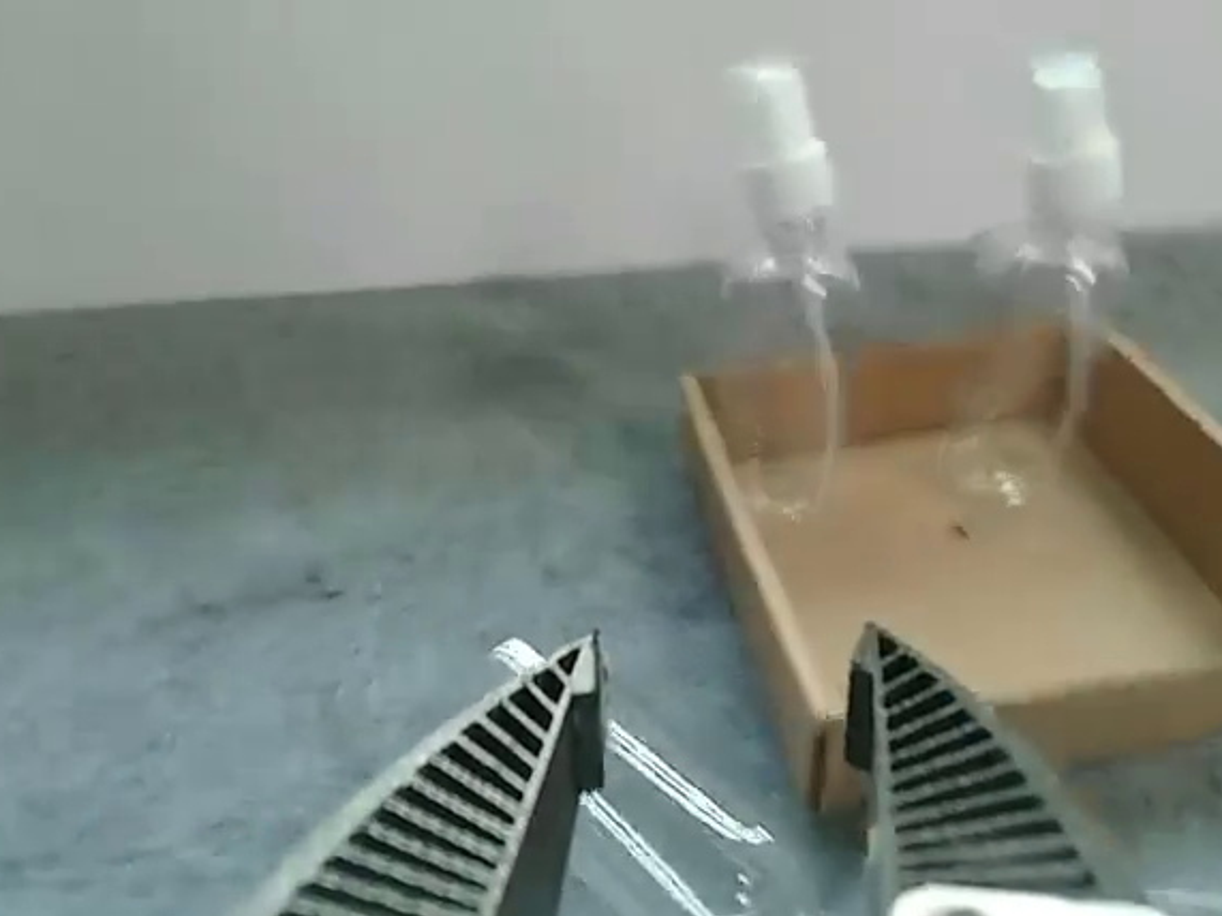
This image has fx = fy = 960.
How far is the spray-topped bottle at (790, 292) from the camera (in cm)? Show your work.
Actual size ≈ 14.3 cm
Edges: (790, 65), (790, 516)
Size in the image = 516 - 65 = 451 px
Distance from the camera = focal length * actual size / size in the image = 960 * 14.3 / 451 = 30.4 cm
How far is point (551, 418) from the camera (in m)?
0.380
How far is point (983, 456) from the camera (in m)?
0.347
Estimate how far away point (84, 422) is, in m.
0.389
